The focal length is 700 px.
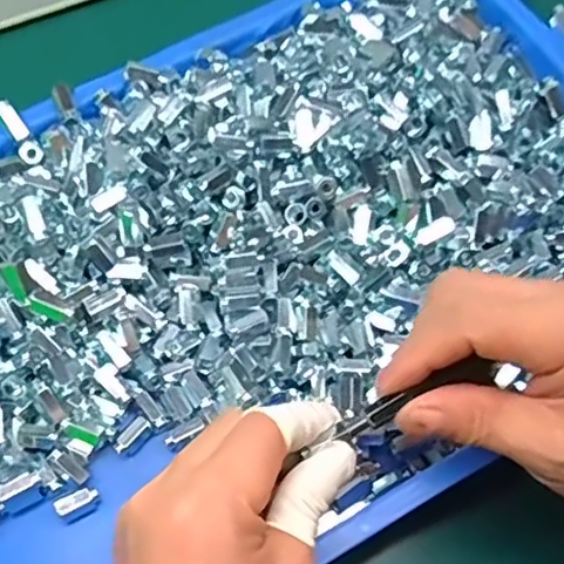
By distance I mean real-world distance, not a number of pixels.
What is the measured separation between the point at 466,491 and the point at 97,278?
0.706 ft

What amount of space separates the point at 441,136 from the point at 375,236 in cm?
7.0

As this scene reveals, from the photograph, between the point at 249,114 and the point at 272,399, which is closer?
the point at 272,399

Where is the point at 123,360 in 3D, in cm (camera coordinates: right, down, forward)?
(-8.1, 4.1, 34.9)

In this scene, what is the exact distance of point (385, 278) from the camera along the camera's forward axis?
381 millimetres

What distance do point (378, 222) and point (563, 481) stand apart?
0.17 metres

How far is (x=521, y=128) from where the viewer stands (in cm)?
41.1

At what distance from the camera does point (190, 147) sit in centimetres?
39.0

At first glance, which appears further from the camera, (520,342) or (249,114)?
(249,114)

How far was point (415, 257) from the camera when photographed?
38.5 cm

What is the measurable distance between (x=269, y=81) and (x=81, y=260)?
5.74 inches

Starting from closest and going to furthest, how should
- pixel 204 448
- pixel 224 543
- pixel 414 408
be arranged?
pixel 224 543
pixel 204 448
pixel 414 408

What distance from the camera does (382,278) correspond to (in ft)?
1.25

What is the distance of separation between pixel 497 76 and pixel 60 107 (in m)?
0.24

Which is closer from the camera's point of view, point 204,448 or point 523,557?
point 204,448

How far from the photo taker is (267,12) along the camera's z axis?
1.474 feet

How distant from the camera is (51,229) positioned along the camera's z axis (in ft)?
1.16

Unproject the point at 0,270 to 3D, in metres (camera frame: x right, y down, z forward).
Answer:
(-0.139, -0.005, 0.341)

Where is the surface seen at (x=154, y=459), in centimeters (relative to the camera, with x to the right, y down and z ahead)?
(-6.4, 8.9, 33.7)

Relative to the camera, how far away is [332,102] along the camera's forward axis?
0.41 meters

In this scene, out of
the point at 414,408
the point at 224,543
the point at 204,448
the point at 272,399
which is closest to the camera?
the point at 224,543

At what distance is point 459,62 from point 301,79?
8.9 cm

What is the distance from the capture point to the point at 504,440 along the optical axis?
0.27 metres
